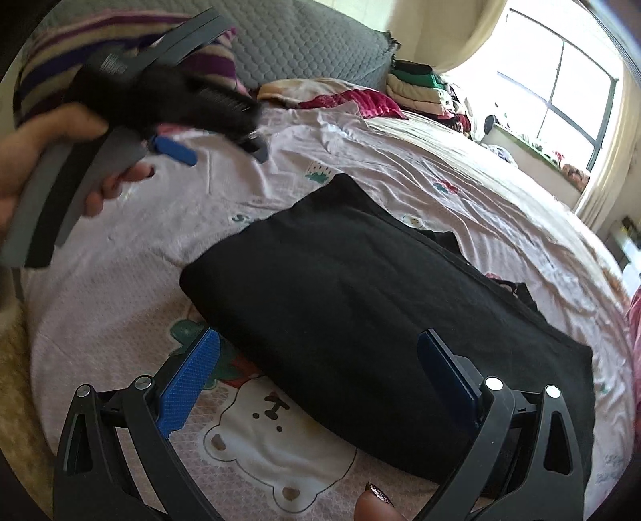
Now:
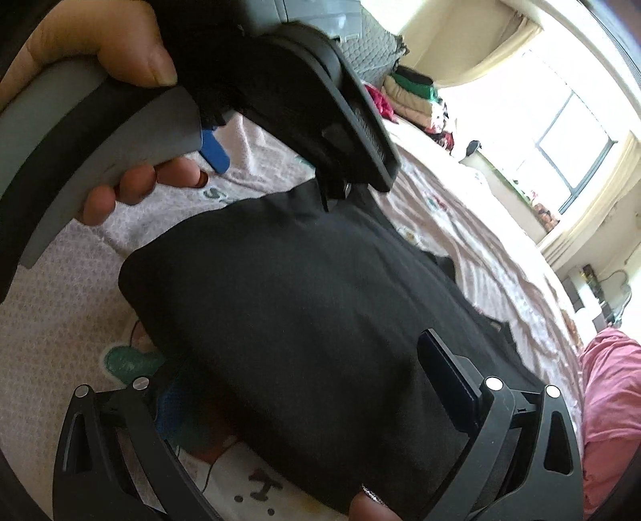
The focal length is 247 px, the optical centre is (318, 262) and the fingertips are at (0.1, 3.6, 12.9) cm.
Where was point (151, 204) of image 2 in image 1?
[194, 231]
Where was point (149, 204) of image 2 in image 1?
[193, 231]
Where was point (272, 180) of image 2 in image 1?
[285, 199]
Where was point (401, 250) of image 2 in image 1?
[393, 233]
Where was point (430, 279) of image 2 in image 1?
[424, 254]
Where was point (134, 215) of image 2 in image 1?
[184, 241]
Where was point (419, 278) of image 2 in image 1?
[409, 252]
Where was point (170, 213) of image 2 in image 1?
[209, 235]
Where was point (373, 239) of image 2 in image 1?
[364, 228]
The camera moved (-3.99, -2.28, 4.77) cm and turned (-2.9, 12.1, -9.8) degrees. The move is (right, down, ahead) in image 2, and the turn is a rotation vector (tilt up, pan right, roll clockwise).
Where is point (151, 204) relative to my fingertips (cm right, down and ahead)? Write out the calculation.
Match in image 1: (194, 231)
Lens distortion: too large to triangulate
Depth by eye: about 13.1 cm
Right of the camera: about -11.0 cm
Down from the camera: about -3.8 cm
Offset = (right, down, depth) - fingertips = (-11.0, -3.8, 13.1) - (0.1, 3.6, 12.9) = (-11.1, -7.4, 0.2) cm
Between the fingers? no
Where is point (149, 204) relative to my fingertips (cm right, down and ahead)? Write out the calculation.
Match in image 1: (193, 231)
Lens distortion: too large to triangulate
Depth by eye: about 12.9 cm
Right of the camera: about -11.0 cm
Down from the camera: about -3.8 cm
Offset = (right, down, depth) - fingertips = (-11.0, -3.8, 12.9) - (0.1, 3.6, 12.9) = (-11.1, -7.4, 0.0) cm
Between the fingers? no
